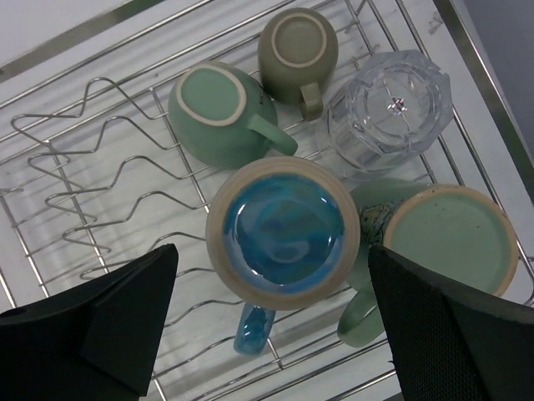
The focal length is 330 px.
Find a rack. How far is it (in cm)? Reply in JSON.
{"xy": [101, 184], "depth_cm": 32.0}
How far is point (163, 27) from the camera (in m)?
0.32
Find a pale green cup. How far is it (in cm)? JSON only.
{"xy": [449, 229], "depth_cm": 18.1}
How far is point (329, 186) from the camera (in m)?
0.17
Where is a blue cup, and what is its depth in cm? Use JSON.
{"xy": [282, 225], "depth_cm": 17.5}
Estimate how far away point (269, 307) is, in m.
0.18
